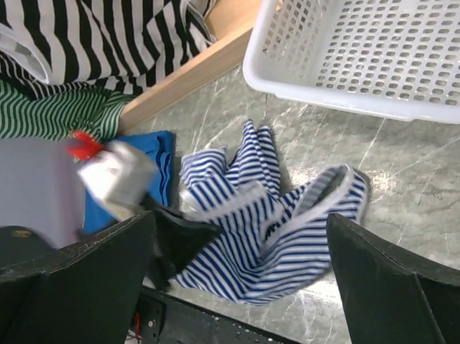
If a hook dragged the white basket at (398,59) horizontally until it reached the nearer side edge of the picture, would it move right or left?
right
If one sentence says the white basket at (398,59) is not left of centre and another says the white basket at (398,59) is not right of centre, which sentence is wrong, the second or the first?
the second
